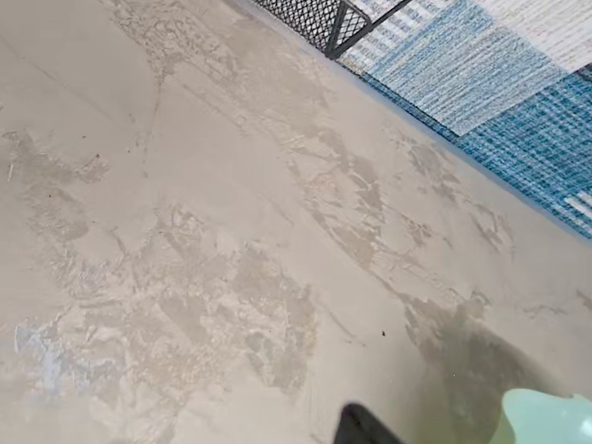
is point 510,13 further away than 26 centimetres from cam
Yes
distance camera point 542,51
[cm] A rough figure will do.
56 centimetres
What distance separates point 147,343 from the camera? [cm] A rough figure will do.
32 centimetres
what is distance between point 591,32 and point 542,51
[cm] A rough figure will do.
4 centimetres
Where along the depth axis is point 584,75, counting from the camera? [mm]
582 millimetres
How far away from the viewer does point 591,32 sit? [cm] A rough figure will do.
55 centimetres
